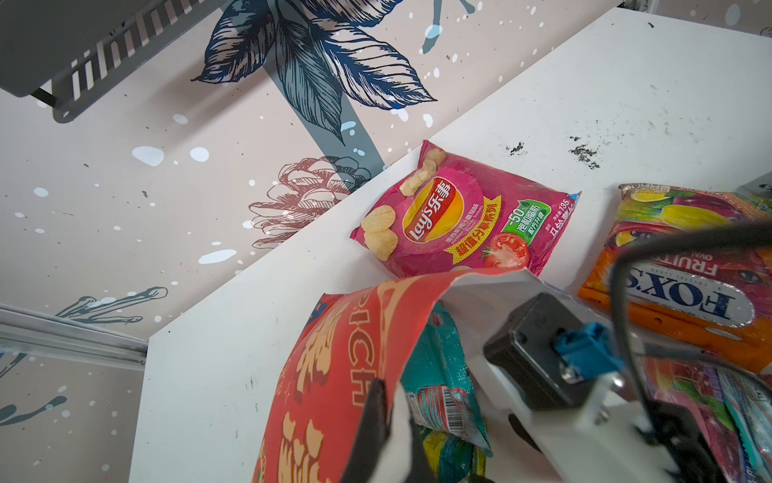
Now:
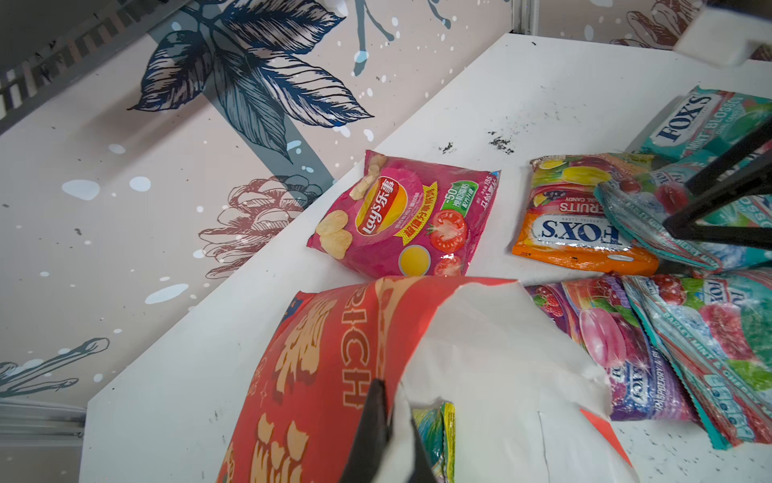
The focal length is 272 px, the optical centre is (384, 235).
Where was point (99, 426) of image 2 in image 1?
[157, 363]
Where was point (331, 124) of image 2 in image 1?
[389, 106]
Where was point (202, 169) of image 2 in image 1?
[256, 144]
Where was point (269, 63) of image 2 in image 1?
[333, 36]
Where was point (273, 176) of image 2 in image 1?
[323, 157]
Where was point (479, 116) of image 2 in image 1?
[561, 114]
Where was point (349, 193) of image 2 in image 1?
[399, 187]
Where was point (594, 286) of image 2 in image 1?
[679, 363]
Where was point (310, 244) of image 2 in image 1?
[353, 236]
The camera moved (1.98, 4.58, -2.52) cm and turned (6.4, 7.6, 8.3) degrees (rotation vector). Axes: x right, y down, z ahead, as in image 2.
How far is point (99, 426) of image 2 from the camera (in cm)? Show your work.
Match in image 1: (157, 363)
Lens distortion: small, but non-square pixels can throw off triangulation
Depth by eye ≈ 45.1 cm
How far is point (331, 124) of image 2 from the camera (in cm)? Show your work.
Match in image 1: (389, 106)
Lens distortion: small, but non-square pixels can throw off triangulation
Depth by eye ≈ 52.5 cm
